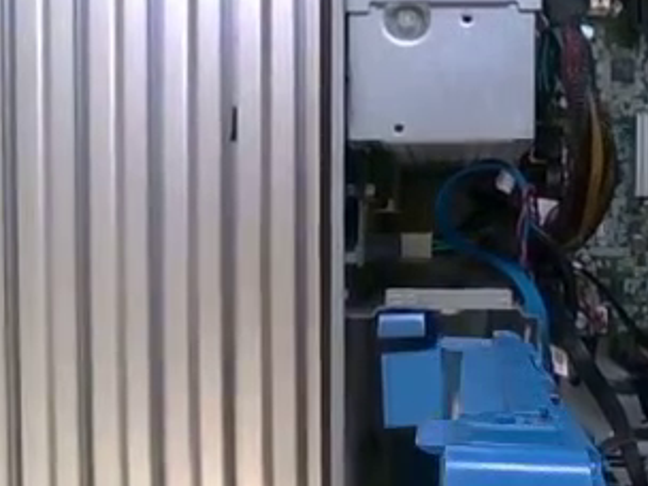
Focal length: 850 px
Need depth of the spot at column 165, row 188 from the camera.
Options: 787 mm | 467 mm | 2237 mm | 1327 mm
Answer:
467 mm
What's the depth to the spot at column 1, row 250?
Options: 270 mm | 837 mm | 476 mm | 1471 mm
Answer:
476 mm
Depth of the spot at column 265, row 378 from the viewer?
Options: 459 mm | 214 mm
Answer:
459 mm
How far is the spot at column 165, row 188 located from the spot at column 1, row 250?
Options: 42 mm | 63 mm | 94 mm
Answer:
94 mm
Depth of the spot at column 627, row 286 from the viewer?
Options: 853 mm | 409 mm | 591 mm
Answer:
409 mm
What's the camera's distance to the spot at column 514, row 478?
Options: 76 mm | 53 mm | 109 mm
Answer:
109 mm
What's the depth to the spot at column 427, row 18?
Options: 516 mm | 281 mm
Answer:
281 mm
